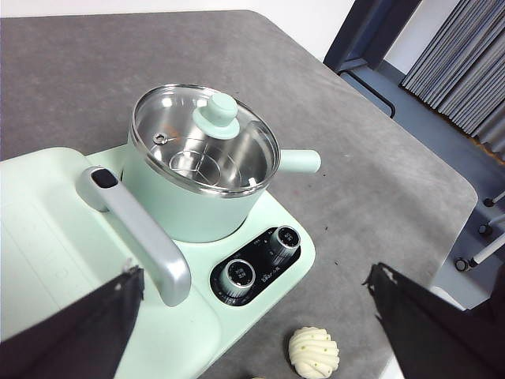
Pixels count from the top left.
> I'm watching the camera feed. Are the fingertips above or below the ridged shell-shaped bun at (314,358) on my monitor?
above
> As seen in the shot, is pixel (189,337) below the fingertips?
yes
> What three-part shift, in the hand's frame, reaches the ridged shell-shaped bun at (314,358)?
right: 5.9 centimetres, then down: 23.3 centimetres, then forward: 19.2 centimetres
